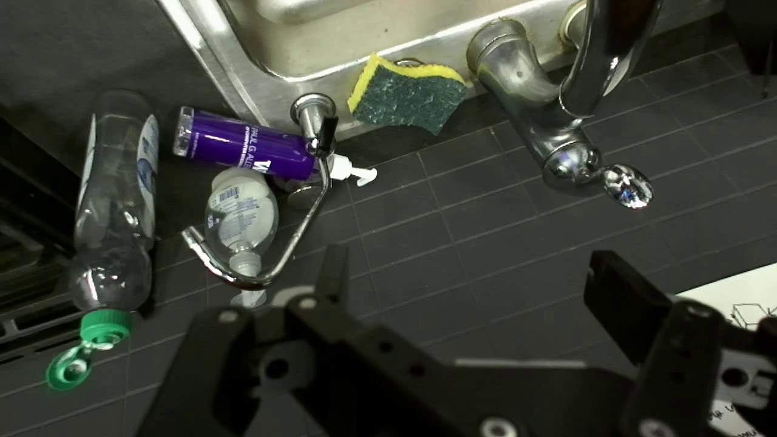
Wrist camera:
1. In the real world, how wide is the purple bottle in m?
0.042 meters
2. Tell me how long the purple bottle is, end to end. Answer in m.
0.129 meters
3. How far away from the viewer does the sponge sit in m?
0.442 meters
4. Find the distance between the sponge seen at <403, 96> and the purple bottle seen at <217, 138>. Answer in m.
0.184 meters
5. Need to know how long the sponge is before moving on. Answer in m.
0.110 meters
